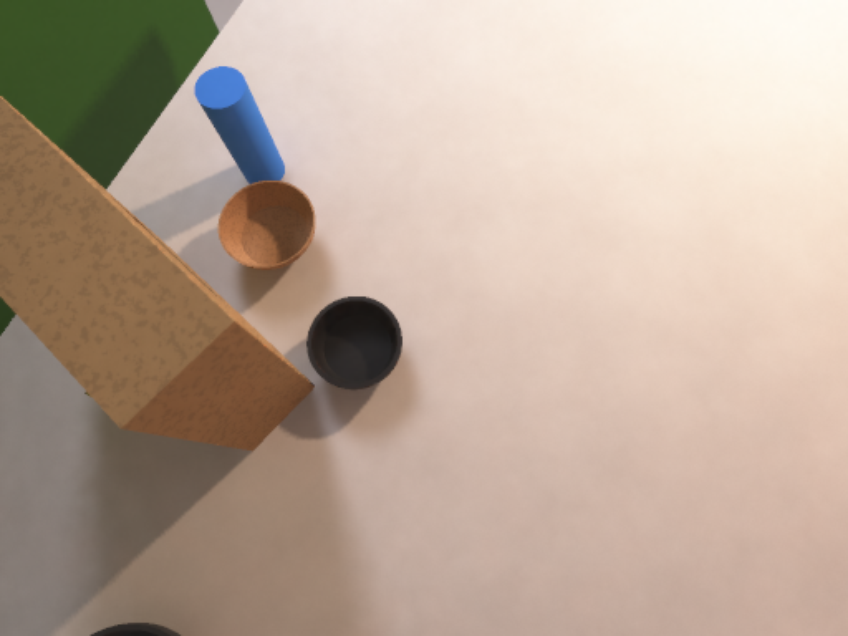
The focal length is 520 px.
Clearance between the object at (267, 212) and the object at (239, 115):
0.9 centimeters
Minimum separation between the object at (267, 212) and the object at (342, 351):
3.6 centimeters
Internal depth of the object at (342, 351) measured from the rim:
1.4 centimeters
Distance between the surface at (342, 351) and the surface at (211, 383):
11.5 centimeters
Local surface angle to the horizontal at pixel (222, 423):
90°
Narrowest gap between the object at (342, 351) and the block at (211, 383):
0.6 centimeters
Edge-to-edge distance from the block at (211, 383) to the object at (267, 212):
2.1 centimeters
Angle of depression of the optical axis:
72°
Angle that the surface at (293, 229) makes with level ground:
0°
